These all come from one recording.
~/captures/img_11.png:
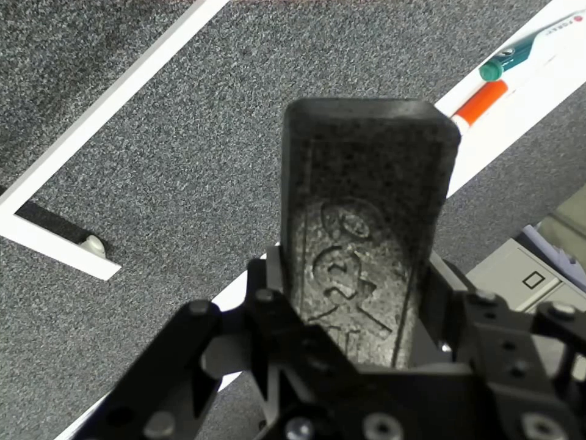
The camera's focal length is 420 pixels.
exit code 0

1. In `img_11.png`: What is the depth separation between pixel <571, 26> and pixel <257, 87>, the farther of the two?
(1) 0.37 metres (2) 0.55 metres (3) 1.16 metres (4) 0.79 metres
(4)
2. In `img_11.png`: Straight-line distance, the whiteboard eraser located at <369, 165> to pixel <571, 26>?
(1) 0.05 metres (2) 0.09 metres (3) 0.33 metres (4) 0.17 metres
(3)
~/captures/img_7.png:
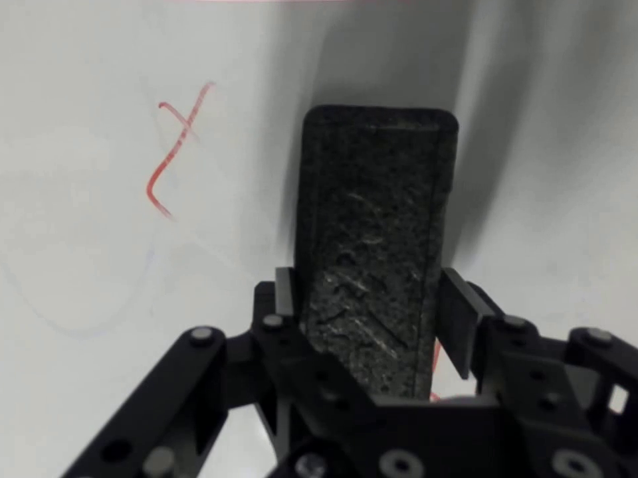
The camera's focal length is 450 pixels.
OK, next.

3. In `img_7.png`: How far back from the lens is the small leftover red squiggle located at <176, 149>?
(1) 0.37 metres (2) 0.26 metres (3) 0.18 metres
(3)
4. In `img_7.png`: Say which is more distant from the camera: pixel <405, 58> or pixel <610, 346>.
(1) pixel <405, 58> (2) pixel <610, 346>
(1)
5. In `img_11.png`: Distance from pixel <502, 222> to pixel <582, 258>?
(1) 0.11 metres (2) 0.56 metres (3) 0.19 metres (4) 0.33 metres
(2)
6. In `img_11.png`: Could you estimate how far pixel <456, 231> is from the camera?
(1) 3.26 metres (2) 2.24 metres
(2)
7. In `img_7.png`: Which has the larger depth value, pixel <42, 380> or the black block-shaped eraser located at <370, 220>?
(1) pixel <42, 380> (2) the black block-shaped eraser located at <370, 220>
(1)
